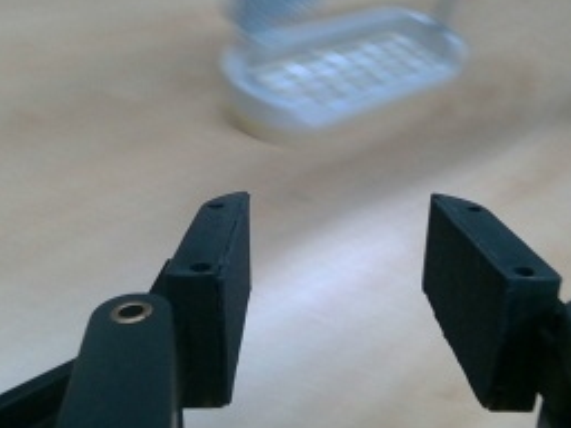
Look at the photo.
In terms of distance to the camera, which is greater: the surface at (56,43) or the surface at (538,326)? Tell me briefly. The surface at (56,43), it's more distant.
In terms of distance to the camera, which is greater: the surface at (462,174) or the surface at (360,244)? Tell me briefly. The surface at (462,174), it's more distant.
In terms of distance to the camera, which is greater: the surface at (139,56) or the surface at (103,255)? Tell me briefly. The surface at (139,56), it's more distant.
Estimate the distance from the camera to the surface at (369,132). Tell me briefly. Its depth is about 27.2 cm.
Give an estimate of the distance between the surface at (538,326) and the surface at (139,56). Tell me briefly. Roughly 27.6 cm in a straight line.
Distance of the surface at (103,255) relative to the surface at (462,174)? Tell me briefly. 18.4 cm or so.
